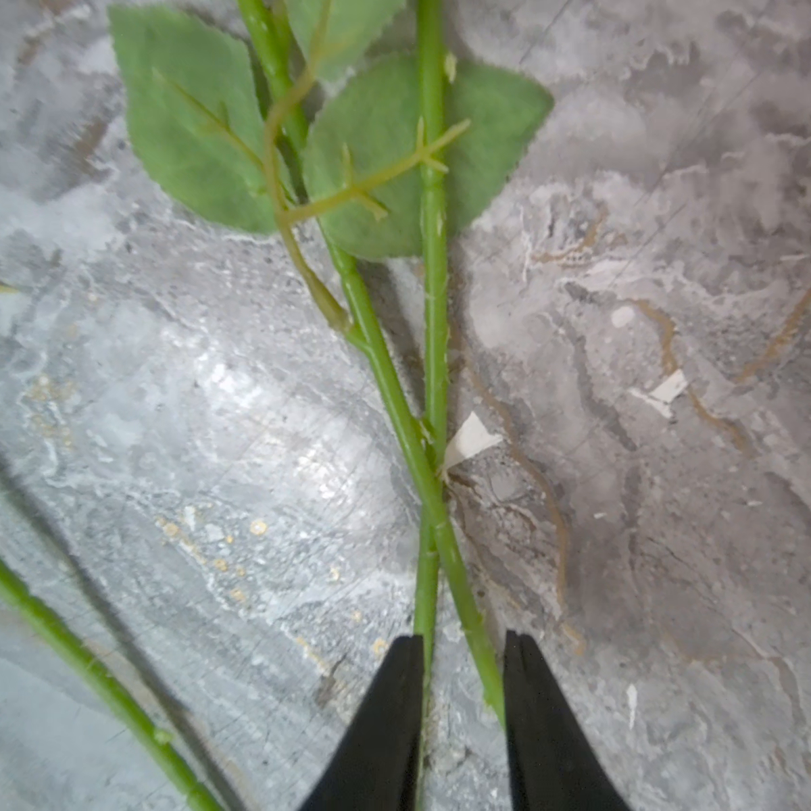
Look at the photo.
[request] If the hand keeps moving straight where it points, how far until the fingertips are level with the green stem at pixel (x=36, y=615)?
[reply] Around 2.2 cm
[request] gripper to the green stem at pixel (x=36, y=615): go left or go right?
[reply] Left
